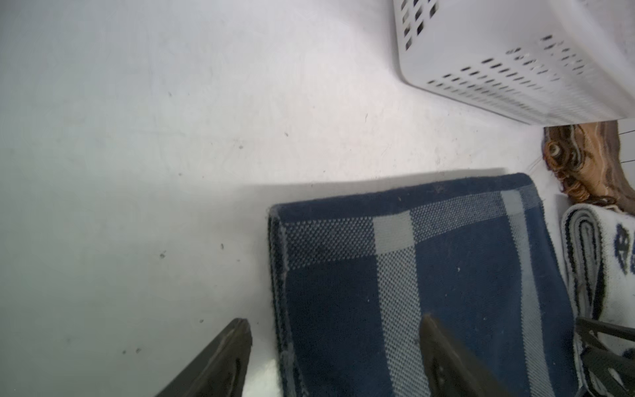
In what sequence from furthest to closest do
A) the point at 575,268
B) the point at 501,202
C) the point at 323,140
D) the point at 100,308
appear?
1. the point at 575,268
2. the point at 501,202
3. the point at 323,140
4. the point at 100,308

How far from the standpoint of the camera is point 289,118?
13.6cm

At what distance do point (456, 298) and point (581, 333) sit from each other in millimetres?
246

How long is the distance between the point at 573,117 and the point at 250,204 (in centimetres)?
36.4

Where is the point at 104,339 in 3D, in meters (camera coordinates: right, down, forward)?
(-0.085, 0.052, 0.087)

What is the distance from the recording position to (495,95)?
0.664 ft

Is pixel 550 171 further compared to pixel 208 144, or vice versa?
pixel 550 171

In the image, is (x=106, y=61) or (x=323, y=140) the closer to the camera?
(x=106, y=61)

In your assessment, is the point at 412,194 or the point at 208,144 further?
the point at 412,194

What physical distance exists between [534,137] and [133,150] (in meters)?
0.459

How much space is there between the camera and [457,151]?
22.2 centimetres

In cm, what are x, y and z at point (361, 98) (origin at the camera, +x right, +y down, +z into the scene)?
(3.1, -7.0, 16.7)

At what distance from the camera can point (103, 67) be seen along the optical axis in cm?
9.6

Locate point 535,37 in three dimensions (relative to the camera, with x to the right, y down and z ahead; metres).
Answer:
(0.120, -0.084, 0.124)

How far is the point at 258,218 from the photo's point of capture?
0.121 meters

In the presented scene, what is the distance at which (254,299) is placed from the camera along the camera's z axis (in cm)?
11.6

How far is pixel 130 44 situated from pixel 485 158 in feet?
1.010

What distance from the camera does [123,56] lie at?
10.0 cm

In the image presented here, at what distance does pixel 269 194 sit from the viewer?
125 mm

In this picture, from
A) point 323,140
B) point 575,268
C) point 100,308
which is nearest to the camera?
point 100,308

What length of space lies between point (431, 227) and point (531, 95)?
156 millimetres

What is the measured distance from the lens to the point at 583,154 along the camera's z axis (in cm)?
30.5

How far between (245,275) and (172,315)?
0.033 metres
